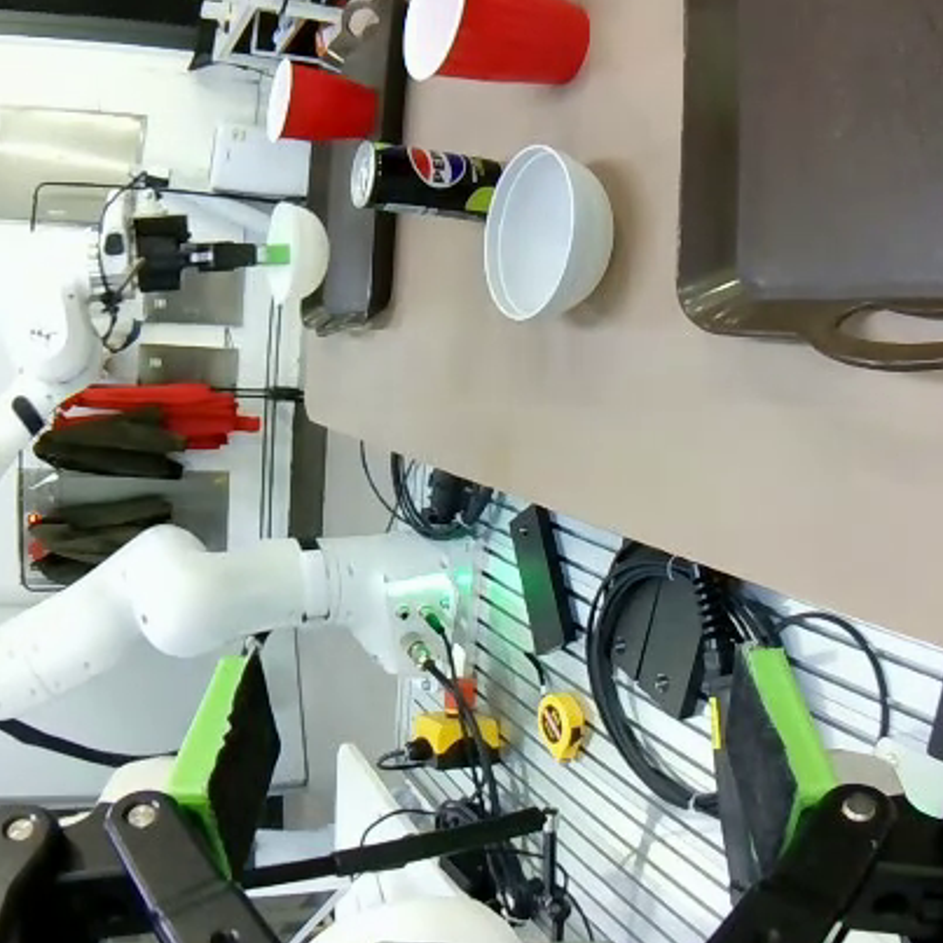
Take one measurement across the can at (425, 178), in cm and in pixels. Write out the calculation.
Physical span ≈ 4.9 cm
Endpoints: (421, 213), (429, 150)
Span in pixels = √((429 - 421)² + (213 - 150)²) = 64 px
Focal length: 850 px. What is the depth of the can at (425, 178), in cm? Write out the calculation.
Distance = focal length × physical span / span in pixels = 850 × 4.9 / 64 = 65.1 cm
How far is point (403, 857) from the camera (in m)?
0.642
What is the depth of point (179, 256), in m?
0.895
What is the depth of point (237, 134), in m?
3.769
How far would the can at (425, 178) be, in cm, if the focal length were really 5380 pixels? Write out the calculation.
Distance = focal length × physical span / span in pixels = 5380 × 4.9 / 64 = 411.9 cm
